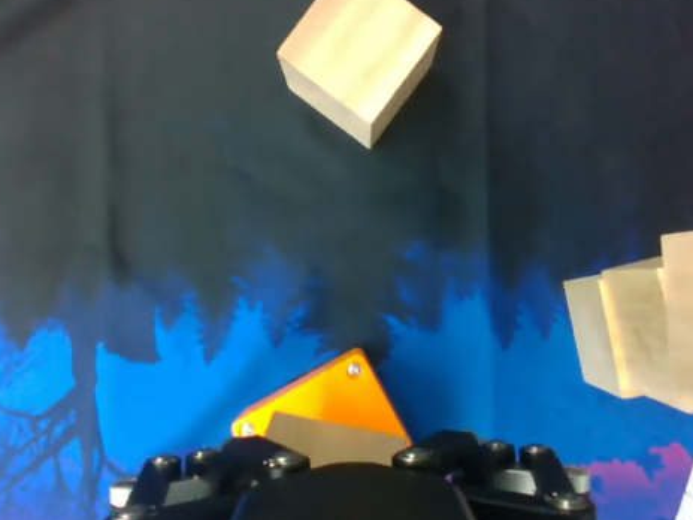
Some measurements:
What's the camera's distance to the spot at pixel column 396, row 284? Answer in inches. 15.3 in
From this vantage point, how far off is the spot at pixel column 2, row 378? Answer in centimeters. 39.0 cm
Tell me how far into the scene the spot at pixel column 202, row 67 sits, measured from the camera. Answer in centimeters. 39.6 cm
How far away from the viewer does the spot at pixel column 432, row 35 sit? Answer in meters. 0.335 m
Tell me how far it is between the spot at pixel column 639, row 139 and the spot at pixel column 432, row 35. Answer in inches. 5.7 in
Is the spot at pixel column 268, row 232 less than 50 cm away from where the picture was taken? yes
